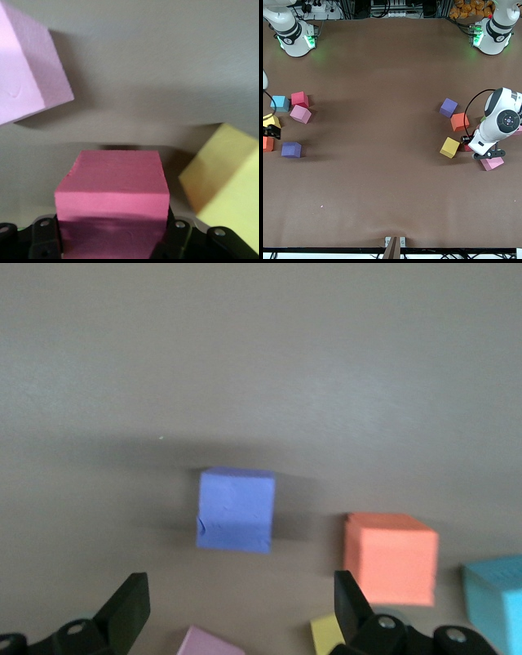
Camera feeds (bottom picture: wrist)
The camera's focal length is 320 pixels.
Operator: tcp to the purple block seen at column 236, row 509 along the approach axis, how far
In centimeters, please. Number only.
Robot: 9
